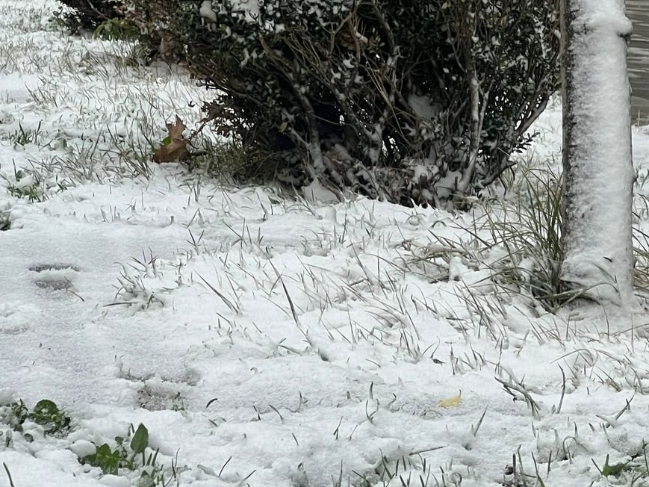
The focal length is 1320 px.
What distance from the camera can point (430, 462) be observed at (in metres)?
3.00

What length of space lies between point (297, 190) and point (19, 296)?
1823 mm

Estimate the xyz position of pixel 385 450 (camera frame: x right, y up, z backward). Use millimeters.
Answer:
(140, -472, -3038)

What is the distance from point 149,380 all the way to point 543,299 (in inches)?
51.7

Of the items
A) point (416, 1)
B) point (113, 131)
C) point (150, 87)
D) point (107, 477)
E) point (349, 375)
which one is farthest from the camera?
point (150, 87)

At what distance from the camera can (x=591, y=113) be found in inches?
157

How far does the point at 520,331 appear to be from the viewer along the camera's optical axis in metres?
3.94

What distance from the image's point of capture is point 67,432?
3.19m

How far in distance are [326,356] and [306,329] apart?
0.23 meters

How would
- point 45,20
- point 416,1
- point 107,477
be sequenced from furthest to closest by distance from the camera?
1. point 45,20
2. point 416,1
3. point 107,477

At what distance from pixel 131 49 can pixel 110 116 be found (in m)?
3.38

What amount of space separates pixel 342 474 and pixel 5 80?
24.7 ft

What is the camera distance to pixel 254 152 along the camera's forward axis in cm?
610

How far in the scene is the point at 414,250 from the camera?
188 inches

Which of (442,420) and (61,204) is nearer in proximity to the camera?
(442,420)

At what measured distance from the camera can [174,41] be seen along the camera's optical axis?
5911 mm

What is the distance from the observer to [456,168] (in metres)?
5.62

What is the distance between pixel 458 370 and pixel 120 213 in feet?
7.85

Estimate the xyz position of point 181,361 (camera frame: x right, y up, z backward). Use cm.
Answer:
(-39, -33, -371)

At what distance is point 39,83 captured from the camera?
9611 mm

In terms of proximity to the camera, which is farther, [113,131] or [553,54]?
[113,131]

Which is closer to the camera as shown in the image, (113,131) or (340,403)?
(340,403)

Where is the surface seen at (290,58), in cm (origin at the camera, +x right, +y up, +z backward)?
(-14, 75, -540)
